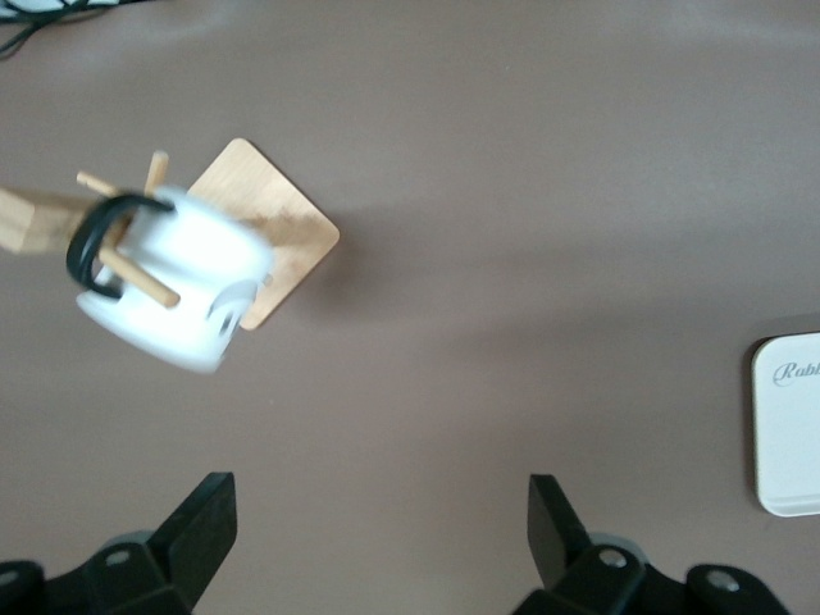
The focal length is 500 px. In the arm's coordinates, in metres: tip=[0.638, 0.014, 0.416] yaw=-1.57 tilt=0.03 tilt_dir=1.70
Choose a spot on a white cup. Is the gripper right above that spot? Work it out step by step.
White cup: pixel (195, 249)
Spot straight below the gripper: (415, 332)
Offset right in the image ≈ -0.116 m
Offset up in the image ≈ 0.089 m
Image right, in the arm's axes = (cos(yaw), sin(yaw)) = (cos(-1.57), sin(-1.57)) = (0.001, -1.000)
Image up, in the arm's axes = (-sin(yaw), cos(yaw)) = (1.000, 0.001)
Move = offset right × image right + offset up × image up = -0.116 × (0.001, -1.000) + 0.089 × (1.000, 0.001) = (0.089, 0.116) m
Target = tip + move = (0.638, 0.014) + (0.089, 0.116) = (0.727, 0.130) m
Distance to move = √(0.089² + 0.116²) = 0.146 m
Lined up (within 0.02 m)? 0.146 ≥ 0.02, so no
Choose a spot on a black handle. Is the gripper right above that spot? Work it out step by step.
Black handle: pixel (86, 242)
Spot straight below the gripper: (415, 332)
Offset right in the image ≈ -0.164 m
Offset up in the image ≈ 0.092 m
Image right, in the arm's axes = (cos(yaw), sin(yaw)) = (cos(-1.57), sin(-1.57)) = (0.001, -1.000)
Image up, in the arm's axes = (-sin(yaw), cos(yaw)) = (1.000, 0.001)
Move = offset right × image right + offset up × image up = -0.164 × (0.001, -1.000) + 0.092 × (1.000, 0.001) = (0.092, 0.164) m
Target = tip + move = (0.638, 0.014) + (0.092, 0.164) = (0.730, 0.178) m
Distance to move = √(0.092² + 0.164²) = 0.188 m
Lined up (within 0.02 m)? 0.188 ≥ 0.02, so no
